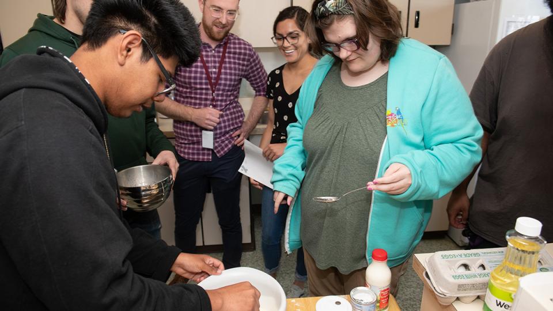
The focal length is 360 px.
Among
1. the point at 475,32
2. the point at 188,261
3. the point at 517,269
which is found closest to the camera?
the point at 517,269

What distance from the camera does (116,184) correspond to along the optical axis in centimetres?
72

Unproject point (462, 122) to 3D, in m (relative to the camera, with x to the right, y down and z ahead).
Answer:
(0.54, -0.10, 1.06)

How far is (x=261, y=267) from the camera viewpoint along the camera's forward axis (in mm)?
2486

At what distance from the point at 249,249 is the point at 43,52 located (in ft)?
7.32

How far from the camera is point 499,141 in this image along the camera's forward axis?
1.23 m

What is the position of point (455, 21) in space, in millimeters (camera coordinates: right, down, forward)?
(1348, -1010, 2750)

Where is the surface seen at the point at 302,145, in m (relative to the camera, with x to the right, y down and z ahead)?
(0.10, -0.04, 1.40)

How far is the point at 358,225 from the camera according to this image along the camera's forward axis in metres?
1.18

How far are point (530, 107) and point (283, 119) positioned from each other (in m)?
1.16

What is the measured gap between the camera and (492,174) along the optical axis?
125 cm

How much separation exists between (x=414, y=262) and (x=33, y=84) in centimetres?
93

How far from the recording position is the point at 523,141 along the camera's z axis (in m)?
1.17

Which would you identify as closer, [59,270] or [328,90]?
[59,270]

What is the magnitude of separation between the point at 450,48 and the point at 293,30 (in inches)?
60.5

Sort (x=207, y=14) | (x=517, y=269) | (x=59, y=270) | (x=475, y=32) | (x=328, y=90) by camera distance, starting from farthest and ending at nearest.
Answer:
(x=475, y=32), (x=207, y=14), (x=328, y=90), (x=517, y=269), (x=59, y=270)

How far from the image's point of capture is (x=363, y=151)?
44.4 inches

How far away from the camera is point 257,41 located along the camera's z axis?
2.73m

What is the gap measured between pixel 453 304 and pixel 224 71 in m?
1.64

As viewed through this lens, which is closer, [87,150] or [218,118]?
[87,150]

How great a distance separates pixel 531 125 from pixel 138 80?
116 cm

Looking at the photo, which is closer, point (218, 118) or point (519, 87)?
point (519, 87)

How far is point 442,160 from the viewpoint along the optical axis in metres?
1.04
